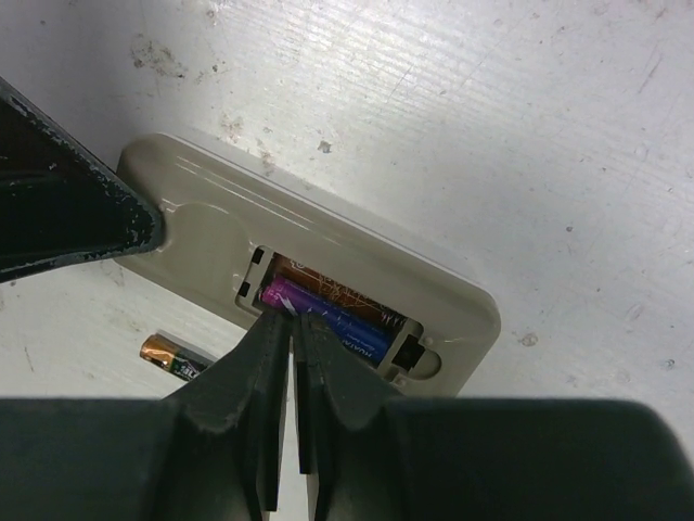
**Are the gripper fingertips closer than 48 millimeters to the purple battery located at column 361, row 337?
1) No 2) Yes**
2

